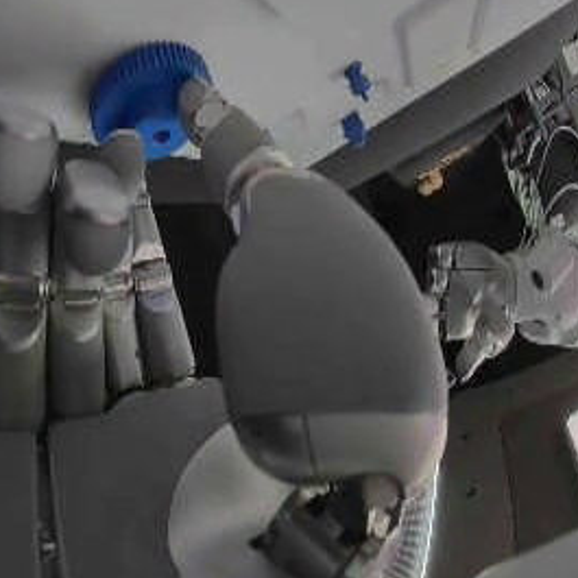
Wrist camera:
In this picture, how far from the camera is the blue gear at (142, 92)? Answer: 9.7 cm
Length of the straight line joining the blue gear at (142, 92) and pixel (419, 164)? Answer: 158.3 cm
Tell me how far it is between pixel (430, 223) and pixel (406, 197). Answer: 32.2 cm
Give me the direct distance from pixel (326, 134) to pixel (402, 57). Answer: 10.3 cm
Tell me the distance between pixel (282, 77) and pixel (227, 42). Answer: 5.2 cm
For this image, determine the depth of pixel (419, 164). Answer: 142.9 cm
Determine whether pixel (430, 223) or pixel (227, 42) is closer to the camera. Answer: Pixel (227, 42)
